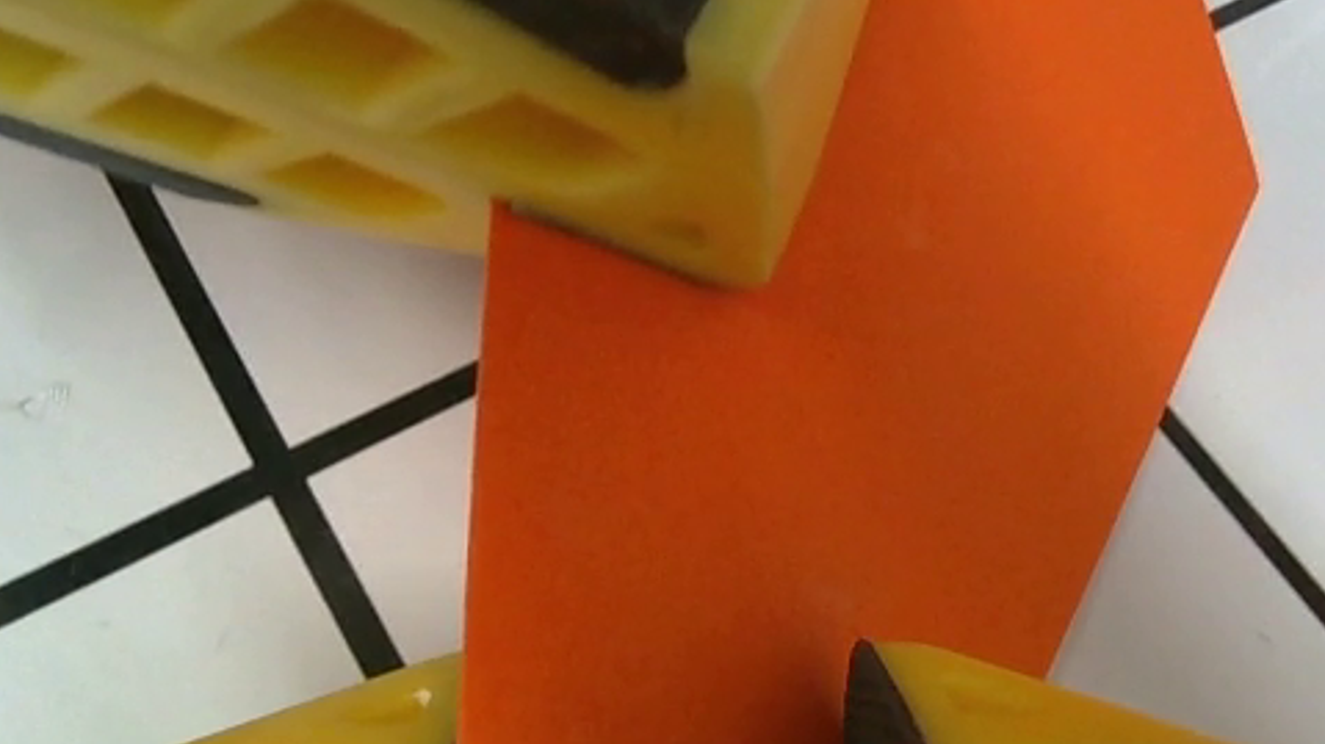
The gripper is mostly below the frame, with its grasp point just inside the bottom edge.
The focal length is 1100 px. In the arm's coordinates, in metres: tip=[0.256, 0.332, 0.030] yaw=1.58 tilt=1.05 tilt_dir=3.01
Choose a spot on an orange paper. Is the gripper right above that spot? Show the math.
Orange paper: at (883, 443)
Going straight down, the gripper lands at: (690, 708)
Offset right in the picture ≈ 0.015 m
Offset up in the picture ≈ 0.021 m
Picture right, in the arm's axes = (cos(yaw), sin(yaw)) = (cos(1.58), sin(1.58)) = (-0.009, 1.000)
Picture up, in the arm's axes = (-sin(yaw), cos(yaw)) = (-1.000, -0.009)
Move = offset right · picture right + offset up · picture up = 0.015 · (-0.009, 1.000) + 0.021 · (-1.000, -0.009) = (-0.021, 0.015) m
Target = tip + move = (0.256, 0.332) + (-0.021, 0.015) = (0.235, 0.347) m
Length of the move = √((-0.021)² + 0.015²) = 0.026 m
Lined up (within 0.02 m)? 0.026 ≥ 0.02, so no
